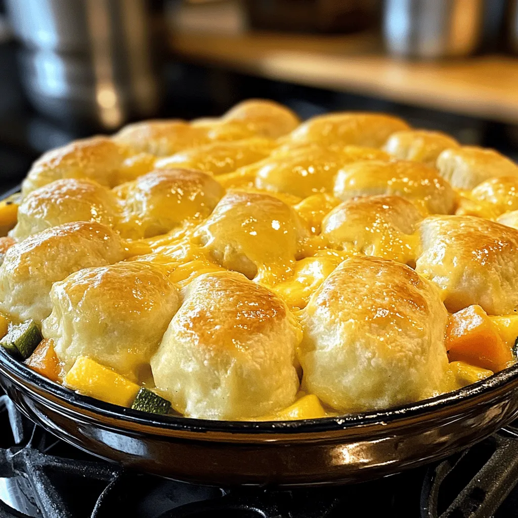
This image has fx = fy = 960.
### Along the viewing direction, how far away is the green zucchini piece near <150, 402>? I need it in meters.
~0.351 m

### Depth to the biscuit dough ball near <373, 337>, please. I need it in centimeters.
~35.1 cm

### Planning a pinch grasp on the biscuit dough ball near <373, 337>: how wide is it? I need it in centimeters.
~5.7 cm

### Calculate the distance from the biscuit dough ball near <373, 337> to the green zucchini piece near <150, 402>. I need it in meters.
~0.085 m

